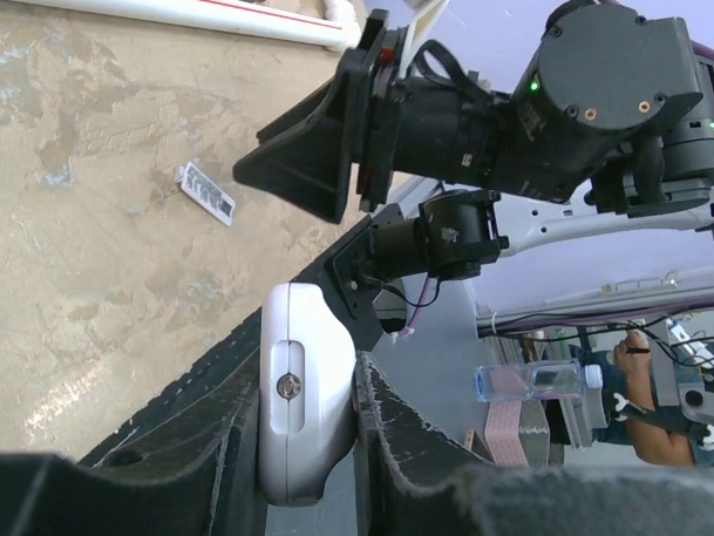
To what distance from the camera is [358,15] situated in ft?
2.23

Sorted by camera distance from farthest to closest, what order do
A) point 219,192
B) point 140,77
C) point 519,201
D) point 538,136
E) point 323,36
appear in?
point 323,36 → point 519,201 → point 219,192 → point 140,77 → point 538,136

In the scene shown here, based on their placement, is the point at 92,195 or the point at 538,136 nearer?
the point at 538,136

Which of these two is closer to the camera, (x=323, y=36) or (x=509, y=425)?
(x=323, y=36)

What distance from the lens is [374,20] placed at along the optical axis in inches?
11.55

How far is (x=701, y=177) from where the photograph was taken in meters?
0.28

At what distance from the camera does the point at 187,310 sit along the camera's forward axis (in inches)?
13.50

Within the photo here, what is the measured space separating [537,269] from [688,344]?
0.24m

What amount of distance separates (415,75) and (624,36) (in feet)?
0.38

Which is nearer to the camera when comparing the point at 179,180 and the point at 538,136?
the point at 538,136

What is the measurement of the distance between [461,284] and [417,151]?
579 mm

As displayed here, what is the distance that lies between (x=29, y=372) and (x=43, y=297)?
0.129 feet

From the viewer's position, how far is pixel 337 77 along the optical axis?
25.5cm

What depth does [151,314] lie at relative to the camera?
1.039 feet

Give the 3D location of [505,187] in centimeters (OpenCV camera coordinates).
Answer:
(8.6, -4.7, 29.5)

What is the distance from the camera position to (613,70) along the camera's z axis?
8.30 inches

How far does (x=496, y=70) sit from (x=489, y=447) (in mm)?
568

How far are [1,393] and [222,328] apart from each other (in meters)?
0.15

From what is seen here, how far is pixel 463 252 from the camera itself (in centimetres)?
49.8

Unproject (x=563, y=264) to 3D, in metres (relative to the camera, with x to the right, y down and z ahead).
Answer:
(0.327, -0.005, 0.806)

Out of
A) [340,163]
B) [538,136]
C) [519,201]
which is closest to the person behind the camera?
[538,136]

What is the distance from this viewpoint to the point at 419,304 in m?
0.66

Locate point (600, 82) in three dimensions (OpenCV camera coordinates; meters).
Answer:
(0.101, -0.077, 0.210)
